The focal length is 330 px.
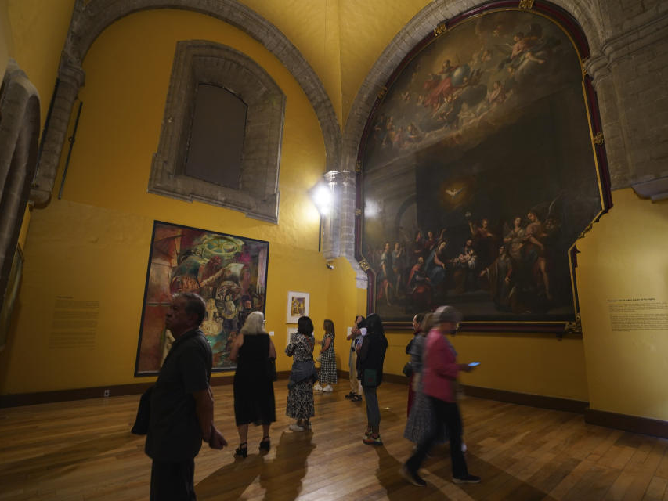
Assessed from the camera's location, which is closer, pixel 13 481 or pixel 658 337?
pixel 13 481

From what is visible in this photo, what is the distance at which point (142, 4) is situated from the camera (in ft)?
25.3

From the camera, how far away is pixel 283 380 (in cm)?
839

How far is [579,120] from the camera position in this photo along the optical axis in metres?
5.82

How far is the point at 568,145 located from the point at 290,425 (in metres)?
6.71

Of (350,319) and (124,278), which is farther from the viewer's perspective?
(350,319)

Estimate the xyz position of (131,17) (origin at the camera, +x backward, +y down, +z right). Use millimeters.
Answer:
(-7693, -5280, -4572)

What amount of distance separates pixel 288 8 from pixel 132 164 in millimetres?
6421

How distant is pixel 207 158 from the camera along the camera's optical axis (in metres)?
8.72

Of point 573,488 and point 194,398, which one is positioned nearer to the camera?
point 194,398

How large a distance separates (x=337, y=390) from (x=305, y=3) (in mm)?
10495

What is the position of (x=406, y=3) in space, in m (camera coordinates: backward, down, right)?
(-9.18, -6.96, 2.07)

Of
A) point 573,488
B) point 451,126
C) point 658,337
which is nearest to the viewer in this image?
point 573,488

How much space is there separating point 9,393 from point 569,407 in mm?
8898

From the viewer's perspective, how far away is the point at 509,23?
7.27 meters

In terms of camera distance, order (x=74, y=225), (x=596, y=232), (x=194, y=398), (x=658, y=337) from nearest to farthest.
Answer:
1. (x=194, y=398)
2. (x=658, y=337)
3. (x=596, y=232)
4. (x=74, y=225)

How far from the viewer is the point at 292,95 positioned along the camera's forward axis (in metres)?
10.4

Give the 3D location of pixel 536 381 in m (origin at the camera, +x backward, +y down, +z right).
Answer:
(-5.72, 2.35, 3.62)

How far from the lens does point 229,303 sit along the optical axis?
7.80m

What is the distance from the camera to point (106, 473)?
3.12 m

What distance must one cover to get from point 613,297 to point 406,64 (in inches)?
328

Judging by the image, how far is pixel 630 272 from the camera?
4.49m

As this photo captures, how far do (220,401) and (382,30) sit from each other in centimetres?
1071
